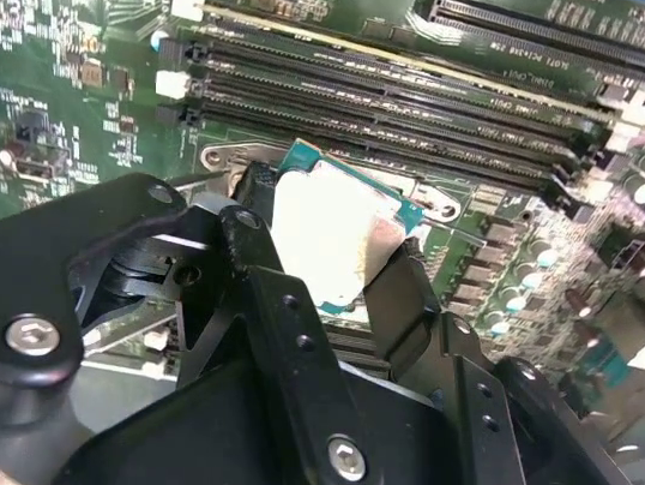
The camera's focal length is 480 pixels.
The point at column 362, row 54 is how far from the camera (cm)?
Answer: 15.6
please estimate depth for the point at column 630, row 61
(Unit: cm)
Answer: 15.3
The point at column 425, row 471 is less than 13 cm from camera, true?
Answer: Yes
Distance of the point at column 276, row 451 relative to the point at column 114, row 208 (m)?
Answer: 0.055
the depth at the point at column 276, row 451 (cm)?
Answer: 6.4
